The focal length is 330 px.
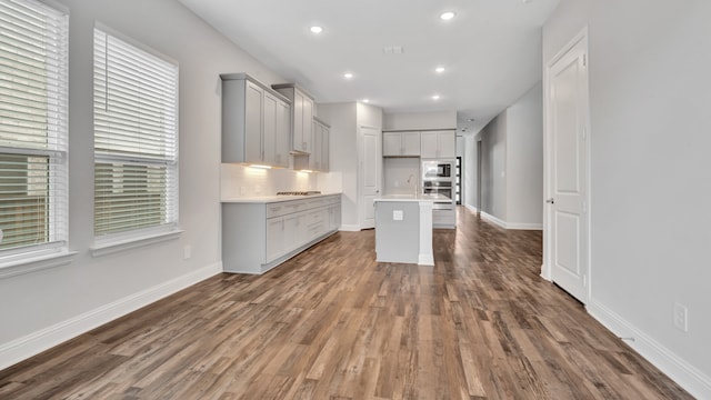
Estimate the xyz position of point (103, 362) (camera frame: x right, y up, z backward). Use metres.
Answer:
(-1.50, -0.97, -1.98)

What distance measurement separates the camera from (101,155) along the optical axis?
2.57 metres

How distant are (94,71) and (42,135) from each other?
0.64 m

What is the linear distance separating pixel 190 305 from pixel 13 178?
153cm

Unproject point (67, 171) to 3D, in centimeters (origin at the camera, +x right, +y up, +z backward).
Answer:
(-199, 20, -229)

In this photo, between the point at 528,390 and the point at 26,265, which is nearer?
the point at 528,390

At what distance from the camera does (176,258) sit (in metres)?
3.30

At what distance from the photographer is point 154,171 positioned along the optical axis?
3090 mm

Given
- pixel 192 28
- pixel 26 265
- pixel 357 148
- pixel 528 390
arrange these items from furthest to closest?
pixel 357 148 → pixel 192 28 → pixel 26 265 → pixel 528 390

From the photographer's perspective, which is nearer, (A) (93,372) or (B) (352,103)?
(A) (93,372)

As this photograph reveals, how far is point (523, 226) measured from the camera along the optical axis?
779 cm

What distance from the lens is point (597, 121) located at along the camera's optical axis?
2.66m

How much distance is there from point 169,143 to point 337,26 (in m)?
2.27

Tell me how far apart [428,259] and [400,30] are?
288cm

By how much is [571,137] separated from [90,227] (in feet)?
13.6

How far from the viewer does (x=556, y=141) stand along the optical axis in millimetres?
3508

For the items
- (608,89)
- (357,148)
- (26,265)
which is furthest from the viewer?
(357,148)

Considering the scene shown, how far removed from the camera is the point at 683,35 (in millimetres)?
1752

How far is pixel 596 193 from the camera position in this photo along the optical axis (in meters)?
2.70

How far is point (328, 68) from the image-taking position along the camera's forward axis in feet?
17.4

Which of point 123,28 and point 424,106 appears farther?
point 424,106

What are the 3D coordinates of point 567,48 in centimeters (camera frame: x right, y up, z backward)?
(205, 147, -321)

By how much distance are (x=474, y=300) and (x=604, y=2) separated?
103 inches
